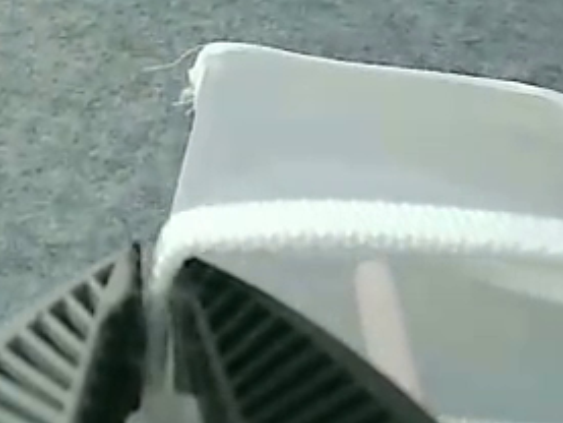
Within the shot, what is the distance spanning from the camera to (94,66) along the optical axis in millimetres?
326

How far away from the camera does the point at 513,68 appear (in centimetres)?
33.5

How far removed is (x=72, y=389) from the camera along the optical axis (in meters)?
0.10

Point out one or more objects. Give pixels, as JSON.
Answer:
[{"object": "mesh", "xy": [379, 328]}]

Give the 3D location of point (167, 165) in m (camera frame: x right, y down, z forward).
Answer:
(-0.037, -0.015, 0.300)

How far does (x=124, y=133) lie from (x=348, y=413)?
22.4cm

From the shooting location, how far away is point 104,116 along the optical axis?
312 millimetres

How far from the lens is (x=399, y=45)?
339mm

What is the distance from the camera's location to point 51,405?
0.313 feet

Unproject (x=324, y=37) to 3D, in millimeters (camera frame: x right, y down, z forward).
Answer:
(16, -65, 340)

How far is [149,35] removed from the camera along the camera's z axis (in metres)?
0.34

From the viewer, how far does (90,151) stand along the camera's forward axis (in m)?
0.30

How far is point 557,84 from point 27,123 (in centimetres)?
18.8
